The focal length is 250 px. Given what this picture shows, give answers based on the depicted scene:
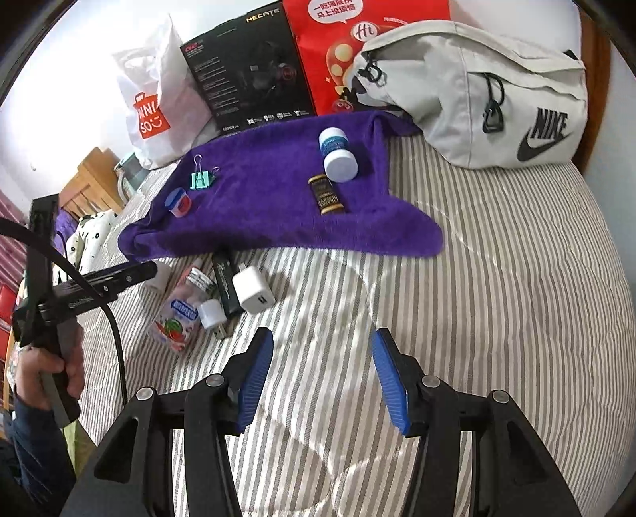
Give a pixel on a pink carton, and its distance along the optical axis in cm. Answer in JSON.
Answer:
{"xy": [176, 319], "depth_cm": 19.2}

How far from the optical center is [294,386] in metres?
0.165

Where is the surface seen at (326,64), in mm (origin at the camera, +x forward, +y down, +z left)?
(280, -290, -11)

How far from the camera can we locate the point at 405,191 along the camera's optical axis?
0.809 ft

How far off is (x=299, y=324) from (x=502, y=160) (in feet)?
0.937

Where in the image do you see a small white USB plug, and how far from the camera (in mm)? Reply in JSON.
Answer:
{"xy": [212, 317], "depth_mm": 194}

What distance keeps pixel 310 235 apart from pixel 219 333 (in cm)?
11.9

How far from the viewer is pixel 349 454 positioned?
0.128 metres

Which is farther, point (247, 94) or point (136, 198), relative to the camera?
point (136, 198)

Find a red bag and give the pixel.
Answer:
(338, 51)

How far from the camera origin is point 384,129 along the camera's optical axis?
0.970 ft

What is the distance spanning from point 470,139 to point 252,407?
11.49 inches

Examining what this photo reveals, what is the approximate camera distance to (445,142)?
0.237 metres

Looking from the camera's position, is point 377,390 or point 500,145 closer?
point 377,390

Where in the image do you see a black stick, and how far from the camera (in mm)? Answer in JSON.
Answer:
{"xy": [224, 283], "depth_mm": 221}

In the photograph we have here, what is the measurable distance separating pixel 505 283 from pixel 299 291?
18.3 centimetres

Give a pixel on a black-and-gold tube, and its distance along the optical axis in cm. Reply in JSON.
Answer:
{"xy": [327, 195], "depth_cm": 24.6}

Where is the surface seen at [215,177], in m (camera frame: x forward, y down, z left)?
(0.346, -0.128, 0.160)

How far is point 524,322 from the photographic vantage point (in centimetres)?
14.3

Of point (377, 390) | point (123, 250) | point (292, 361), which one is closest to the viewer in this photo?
point (377, 390)

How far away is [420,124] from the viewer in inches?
10.15

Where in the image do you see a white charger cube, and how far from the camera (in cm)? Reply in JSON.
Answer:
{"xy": [254, 295], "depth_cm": 19.0}

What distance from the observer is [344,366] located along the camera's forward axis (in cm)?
16.6
